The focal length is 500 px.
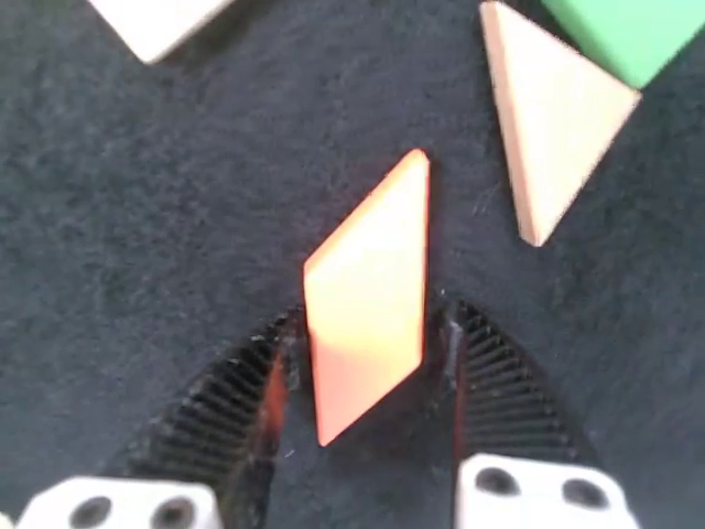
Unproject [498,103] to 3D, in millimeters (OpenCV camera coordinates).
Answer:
(30, -31, 101)

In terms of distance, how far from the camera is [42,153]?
0.099 metres

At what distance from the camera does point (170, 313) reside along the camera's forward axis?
11.5 cm

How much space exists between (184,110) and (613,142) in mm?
90

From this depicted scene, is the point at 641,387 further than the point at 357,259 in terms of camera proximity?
Yes

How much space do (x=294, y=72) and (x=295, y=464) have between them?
10.1 cm

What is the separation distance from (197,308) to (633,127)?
10.4 centimetres

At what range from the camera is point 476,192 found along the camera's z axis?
11.1 cm

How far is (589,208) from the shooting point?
11.5 cm

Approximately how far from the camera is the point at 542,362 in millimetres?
132

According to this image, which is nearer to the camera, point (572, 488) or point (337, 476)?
point (572, 488)

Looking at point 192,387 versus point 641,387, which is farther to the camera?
point 641,387

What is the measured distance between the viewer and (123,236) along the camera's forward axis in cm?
10.7

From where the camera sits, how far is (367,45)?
0.097 m

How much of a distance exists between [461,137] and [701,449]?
128 millimetres

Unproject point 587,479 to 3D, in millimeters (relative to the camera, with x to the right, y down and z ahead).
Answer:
(36, 33, 75)

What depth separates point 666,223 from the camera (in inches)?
4.68

